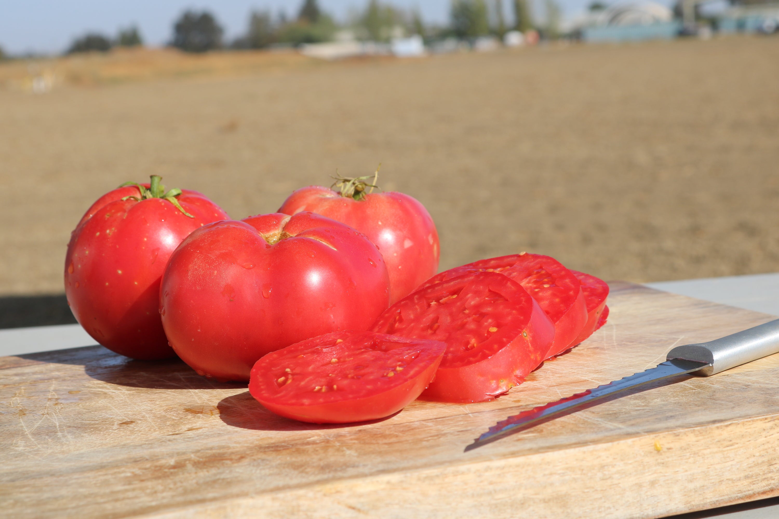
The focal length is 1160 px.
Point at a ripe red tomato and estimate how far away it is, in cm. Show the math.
Location: (266, 288)
Endpoints: (162, 315), (382, 259)
Size in pixels = √((382 − 162)² + (315 − 259)²) = 227 px
Real size ≈ 9.2 cm
Distance = focal length × real size / size in pixels = 1160 × 9.2 / 227 = 47.0 cm
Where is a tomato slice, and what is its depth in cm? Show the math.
Location: (345, 376)
Endpoints: (248, 387), (440, 361)
Size in pixels = √((440 − 248)² + (387 − 361)²) = 194 px
Real size ≈ 7.4 cm
Distance = focal length × real size / size in pixels = 1160 × 7.4 / 194 = 44.2 cm
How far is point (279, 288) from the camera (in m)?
0.470
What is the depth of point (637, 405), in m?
0.450
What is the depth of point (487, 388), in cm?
45.9
